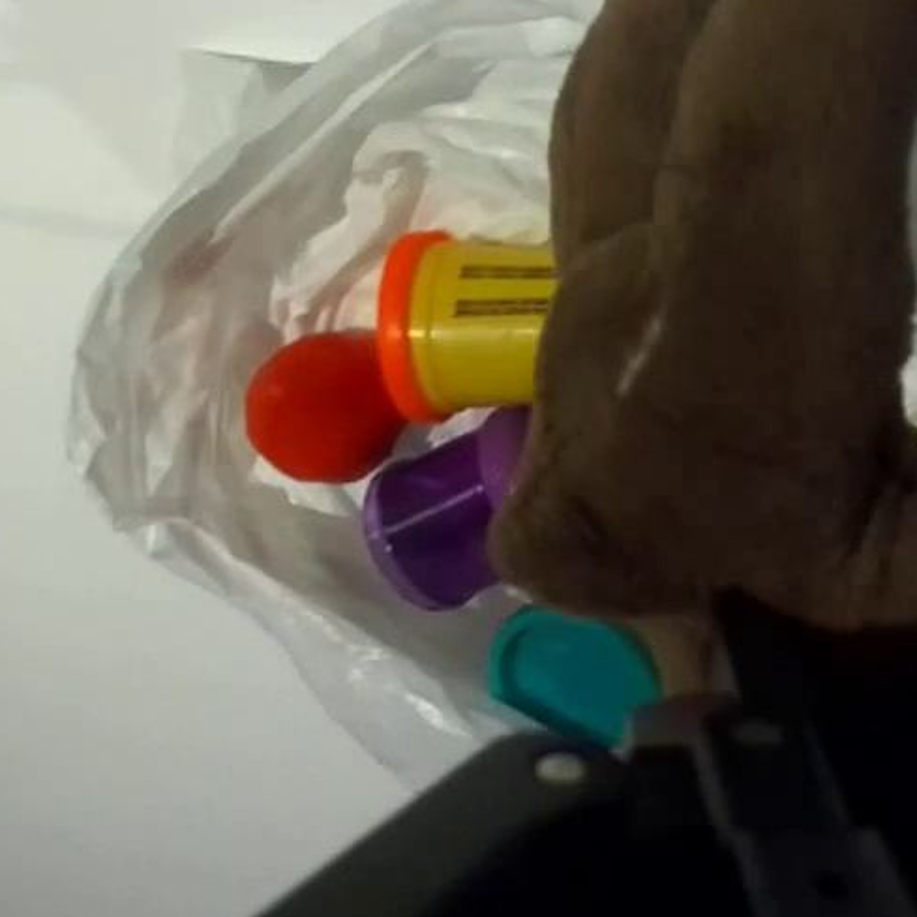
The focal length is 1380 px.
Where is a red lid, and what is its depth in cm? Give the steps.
Pixel: (321, 420)
Edges: (291, 341), (346, 481)
Apparent span = √((346 − 291)² + (481 − 341)²) = 150 px
True span ≈ 4.2 cm
Distance = focal length × true span ÷ apparent span = 1380 × 4.2 ÷ 150 = 38.6 cm
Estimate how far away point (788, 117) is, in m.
0.126
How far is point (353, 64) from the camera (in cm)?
31.6
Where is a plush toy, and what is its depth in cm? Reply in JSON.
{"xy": [730, 467], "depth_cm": 14.6}
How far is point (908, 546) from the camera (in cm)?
15.0
